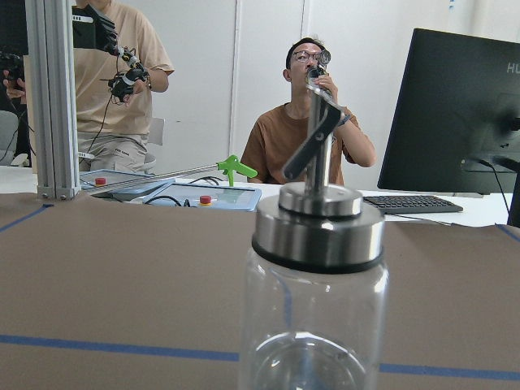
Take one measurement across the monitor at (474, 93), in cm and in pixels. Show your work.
True span ≈ 31.4 cm
Edge pixels: (451, 192), (487, 39)
Span in the image = √((487 − 451)² + (192 − 39)²) = 157 px
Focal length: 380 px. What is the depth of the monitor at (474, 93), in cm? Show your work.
Depth = focal length × true span ÷ span in the image = 380 × 31.4 ÷ 157 = 76.0 cm
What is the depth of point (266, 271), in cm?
13.7
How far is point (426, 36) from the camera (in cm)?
69.6
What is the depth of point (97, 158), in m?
1.629
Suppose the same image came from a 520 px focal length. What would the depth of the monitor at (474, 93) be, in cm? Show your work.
Depth = focal length × true span ÷ span in the image = 520 × 31.4 ÷ 157 = 104.0 cm
